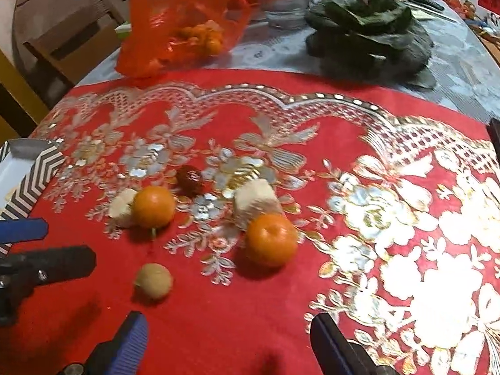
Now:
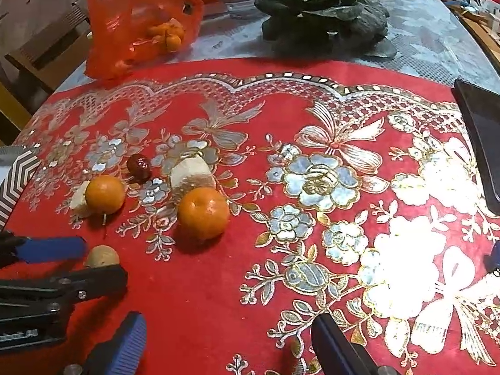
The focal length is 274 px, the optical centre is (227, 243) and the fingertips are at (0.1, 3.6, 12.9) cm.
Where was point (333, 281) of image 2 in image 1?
[390, 313]
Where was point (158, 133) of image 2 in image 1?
[206, 144]
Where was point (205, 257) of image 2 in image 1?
[268, 284]
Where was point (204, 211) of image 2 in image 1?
[277, 239]
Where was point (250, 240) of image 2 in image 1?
[314, 269]
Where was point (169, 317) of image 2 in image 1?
[230, 344]
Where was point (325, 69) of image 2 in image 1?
[374, 96]
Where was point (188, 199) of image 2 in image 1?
[259, 225]
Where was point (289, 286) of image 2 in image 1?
[352, 317]
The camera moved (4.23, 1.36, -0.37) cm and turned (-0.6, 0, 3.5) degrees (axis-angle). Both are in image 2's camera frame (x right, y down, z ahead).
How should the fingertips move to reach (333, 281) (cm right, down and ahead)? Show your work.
In image 1: (390, 313)
Lens distortion: too large to triangulate
Estimated depth ≈ 14.7 cm
Right of the camera ≈ 6.0 cm
Down from the camera ≈ 2.2 cm
From the fingertips = (right, down, depth) - fingertips = (6.0, 2.2, 14.7) - (0.1, 3.6, 12.9) = (5.9, -1.4, 1.8) cm
Would closing now pinch that exact spot? no
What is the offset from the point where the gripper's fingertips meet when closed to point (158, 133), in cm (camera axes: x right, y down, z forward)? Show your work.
In image 1: (206, 144)
Lens distortion: too large to triangulate
Estimated depth ≈ 24.8 cm
Right of the camera ≈ -6.9 cm
Down from the camera ≈ -10.9 cm
From the fingertips = (right, down, depth) - fingertips = (-6.9, -10.9, 24.8) - (0.1, 3.6, 12.9) = (-7.0, -14.5, 11.9) cm
Would closing now pinch that exact spot? no
